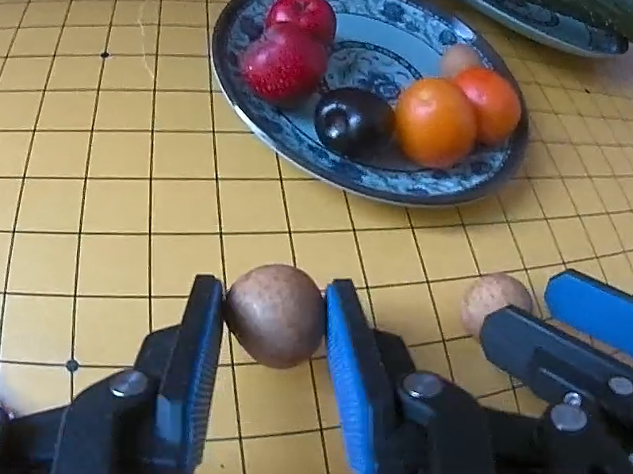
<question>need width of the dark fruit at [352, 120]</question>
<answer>Approximately 2.8 cm.</answer>
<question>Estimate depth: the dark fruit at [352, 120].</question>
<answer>Its depth is about 16.6 cm.</answer>
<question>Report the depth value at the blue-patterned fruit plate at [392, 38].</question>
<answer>24.0 cm, roughly.</answer>
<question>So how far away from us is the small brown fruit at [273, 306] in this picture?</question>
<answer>I'd say 11.0 cm.</answer>
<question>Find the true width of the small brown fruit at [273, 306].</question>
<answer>My estimate is 2.3 cm.</answer>
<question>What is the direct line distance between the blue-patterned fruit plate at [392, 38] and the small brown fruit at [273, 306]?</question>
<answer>roughly 17.5 cm</answer>
